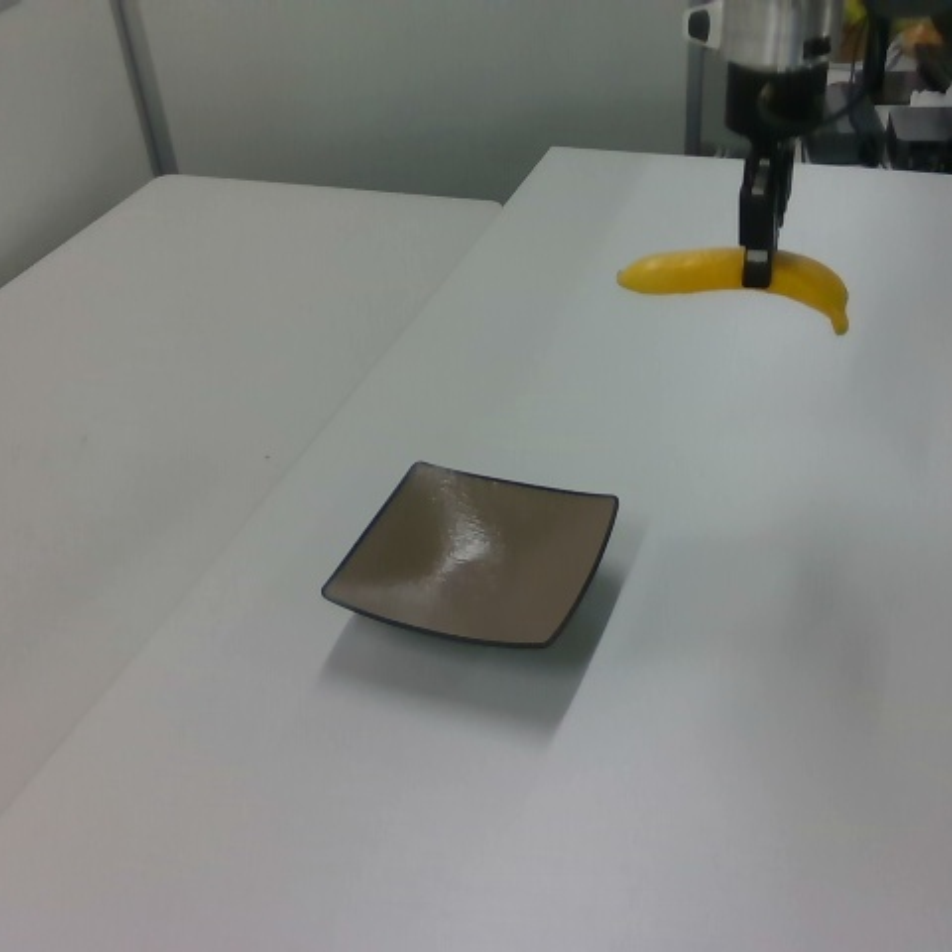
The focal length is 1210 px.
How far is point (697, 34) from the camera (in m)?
0.955
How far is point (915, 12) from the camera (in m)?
0.778
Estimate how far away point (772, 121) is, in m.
0.913
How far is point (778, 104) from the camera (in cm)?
90.5
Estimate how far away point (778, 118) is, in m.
0.910
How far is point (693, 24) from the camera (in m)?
0.956
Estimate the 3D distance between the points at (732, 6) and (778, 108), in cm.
8.1
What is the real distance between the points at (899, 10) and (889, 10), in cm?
0.6
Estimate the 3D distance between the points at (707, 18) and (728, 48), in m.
0.046
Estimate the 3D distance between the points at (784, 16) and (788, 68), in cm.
4.2
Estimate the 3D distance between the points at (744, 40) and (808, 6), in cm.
5.0
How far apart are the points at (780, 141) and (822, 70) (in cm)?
6.4
